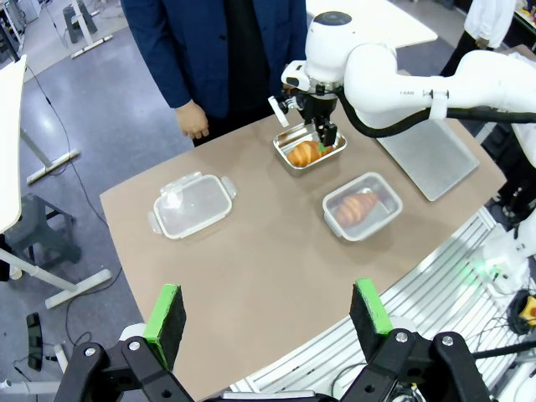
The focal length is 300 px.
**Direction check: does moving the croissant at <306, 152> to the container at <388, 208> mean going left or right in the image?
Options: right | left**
right

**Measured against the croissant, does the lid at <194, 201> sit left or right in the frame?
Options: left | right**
left

